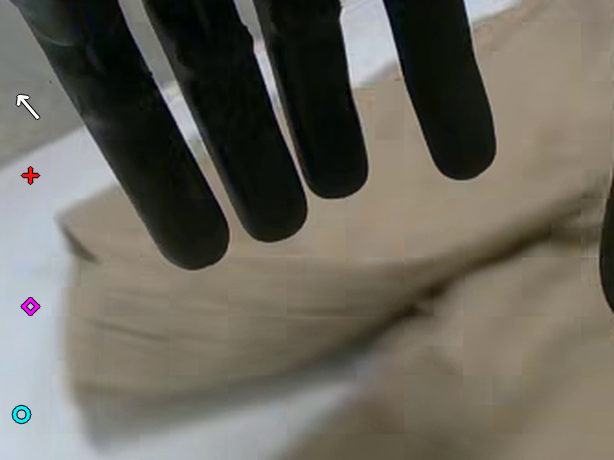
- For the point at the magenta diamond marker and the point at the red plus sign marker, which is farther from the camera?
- The point at the red plus sign marker.
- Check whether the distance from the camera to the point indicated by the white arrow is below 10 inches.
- No.
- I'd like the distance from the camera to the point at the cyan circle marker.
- 14.3 inches.
